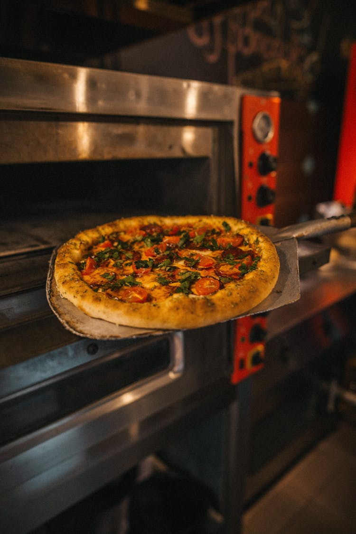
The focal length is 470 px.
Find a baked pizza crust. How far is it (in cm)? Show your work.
Position in the image: (175, 302)
Opposite edges: (55, 281), (276, 280)
Span in pixels = sqrt((276 - 55)**2 + (281 - 280)**2) = 221 px
Actual span ~ 30.5 cm
Depth = focal length * actual span / span in pixels = 470 * 30.5 / 221 = 64.9 cm
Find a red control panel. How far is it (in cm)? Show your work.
Position in the image: (255, 210)
Opposite edges: (242, 379), (261, 97)
Span in pixels = sqrt((261 - 242)**2 + (379 - 97)**2) = 283 px
Actual span ~ 55.6 cm
Depth = focal length * actual span / span in pixels = 470 * 55.6 / 283 = 92.3 cm
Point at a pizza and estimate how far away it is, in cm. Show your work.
Position in the image: (167, 271)
Opposite edges: (54, 274), (278, 266)
Span in pixels = sqrt((278 - 54)**2 + (274 - 266)**2) = 224 px
Actual span ~ 35.1 cm
Depth = focal length * actual span / span in pixels = 470 * 35.1 / 224 = 73.6 cm
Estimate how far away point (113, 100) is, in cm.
69.7
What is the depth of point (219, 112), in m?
0.84
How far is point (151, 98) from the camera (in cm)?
73.8
